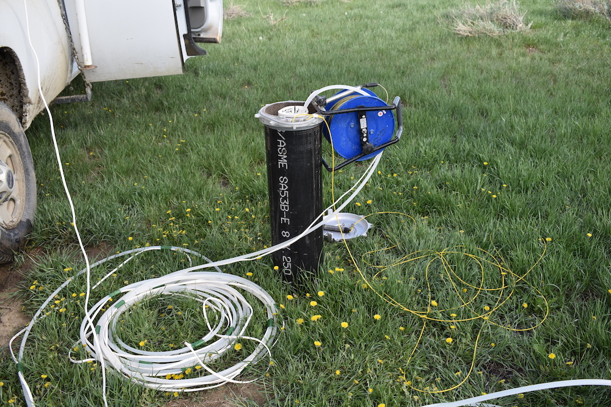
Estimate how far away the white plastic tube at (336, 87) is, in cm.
219.9
